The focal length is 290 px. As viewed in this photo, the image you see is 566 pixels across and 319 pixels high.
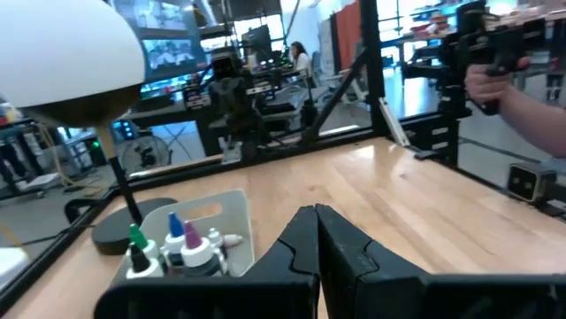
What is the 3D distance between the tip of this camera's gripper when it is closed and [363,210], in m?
0.375

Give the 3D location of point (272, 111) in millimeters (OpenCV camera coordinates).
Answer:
(-44, -183, 1026)

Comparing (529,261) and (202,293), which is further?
(529,261)

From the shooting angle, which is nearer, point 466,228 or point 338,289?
point 338,289

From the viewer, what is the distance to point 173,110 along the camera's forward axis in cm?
118.4

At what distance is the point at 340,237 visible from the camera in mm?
76

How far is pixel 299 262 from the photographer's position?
0.063 m

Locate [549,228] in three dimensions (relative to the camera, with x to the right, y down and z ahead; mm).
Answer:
(324, 80, 347)

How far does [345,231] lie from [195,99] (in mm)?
548

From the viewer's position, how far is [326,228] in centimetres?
8.3

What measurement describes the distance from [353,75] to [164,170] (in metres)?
0.582

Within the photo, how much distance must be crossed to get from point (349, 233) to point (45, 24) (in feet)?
1.547

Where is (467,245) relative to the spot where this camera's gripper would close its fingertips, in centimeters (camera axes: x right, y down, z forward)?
(21.2, 8.2, 23.6)

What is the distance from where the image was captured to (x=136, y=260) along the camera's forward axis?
24.5 cm

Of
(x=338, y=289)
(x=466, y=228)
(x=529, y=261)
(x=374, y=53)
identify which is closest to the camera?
(x=338, y=289)

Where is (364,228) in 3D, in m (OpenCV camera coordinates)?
(0.116, 0.095, 0.417)

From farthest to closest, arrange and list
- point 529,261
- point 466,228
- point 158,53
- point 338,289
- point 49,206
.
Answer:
point 49,206 > point 158,53 > point 466,228 > point 529,261 > point 338,289

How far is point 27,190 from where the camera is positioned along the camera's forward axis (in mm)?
3483

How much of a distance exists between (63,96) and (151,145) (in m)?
3.220

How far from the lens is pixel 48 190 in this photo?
143.26 inches

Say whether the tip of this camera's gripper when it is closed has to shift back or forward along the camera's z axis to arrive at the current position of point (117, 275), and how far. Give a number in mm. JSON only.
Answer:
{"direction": "forward", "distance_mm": 172}

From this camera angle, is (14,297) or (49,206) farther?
(49,206)

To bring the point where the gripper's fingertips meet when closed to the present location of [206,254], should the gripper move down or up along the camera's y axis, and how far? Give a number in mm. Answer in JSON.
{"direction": "down", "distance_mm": 67}

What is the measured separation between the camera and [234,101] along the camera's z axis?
54.4cm

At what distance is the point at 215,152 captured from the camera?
1.157 metres

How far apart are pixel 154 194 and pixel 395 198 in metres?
0.545

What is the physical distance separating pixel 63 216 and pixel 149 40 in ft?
7.947
